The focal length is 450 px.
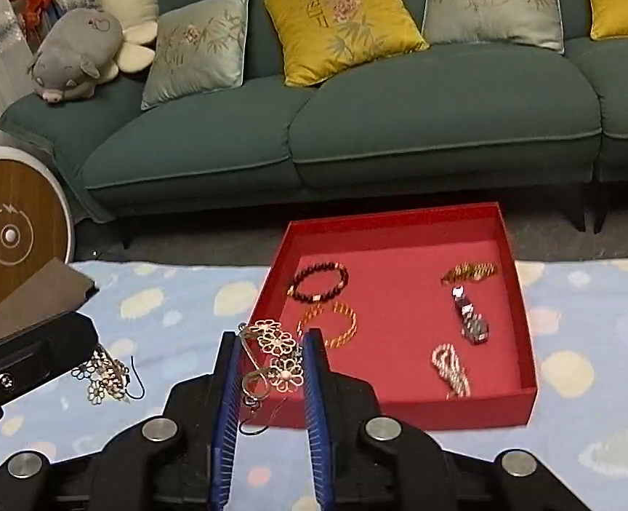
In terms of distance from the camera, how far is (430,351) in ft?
1.25

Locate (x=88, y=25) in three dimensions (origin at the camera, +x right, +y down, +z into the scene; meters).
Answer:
(-0.750, -0.772, 1.225)

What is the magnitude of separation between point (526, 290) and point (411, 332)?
0.402ft

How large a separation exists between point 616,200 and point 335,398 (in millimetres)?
1258

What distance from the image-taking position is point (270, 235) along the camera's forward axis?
1.33 metres

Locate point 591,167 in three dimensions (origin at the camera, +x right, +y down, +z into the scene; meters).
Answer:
(0.628, -0.183, 0.852)

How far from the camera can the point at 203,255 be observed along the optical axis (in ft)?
4.38

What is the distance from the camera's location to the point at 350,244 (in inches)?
20.26

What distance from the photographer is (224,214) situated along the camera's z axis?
1508mm

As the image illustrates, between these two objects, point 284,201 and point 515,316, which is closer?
point 515,316

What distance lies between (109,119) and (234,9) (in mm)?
558

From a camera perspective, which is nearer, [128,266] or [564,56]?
[128,266]

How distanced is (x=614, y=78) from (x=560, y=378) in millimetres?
788

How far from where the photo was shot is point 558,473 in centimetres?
25.7

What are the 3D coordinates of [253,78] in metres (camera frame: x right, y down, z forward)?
(-0.193, -0.579, 1.383)

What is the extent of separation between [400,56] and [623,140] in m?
0.64

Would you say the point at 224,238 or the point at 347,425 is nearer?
the point at 347,425

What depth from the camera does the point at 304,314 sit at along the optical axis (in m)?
0.46

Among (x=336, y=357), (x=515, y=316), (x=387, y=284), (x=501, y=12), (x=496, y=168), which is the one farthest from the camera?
(x=501, y=12)

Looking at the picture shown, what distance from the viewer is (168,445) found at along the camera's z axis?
0.07 m

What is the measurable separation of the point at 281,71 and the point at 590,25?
986 millimetres

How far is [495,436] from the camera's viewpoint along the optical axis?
0.980 ft

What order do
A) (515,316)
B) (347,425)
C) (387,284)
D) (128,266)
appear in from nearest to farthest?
(347,425) < (515,316) < (387,284) < (128,266)
